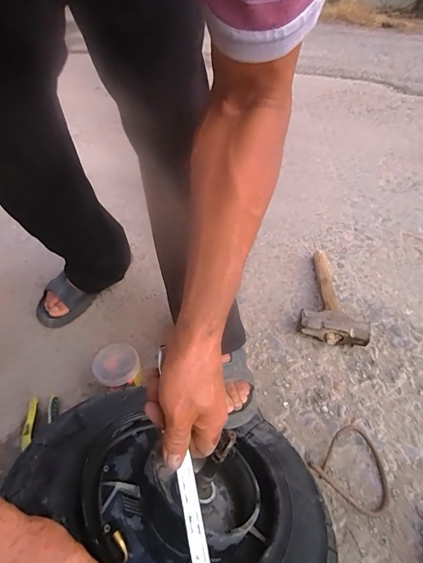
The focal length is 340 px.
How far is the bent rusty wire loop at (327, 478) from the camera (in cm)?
54.3
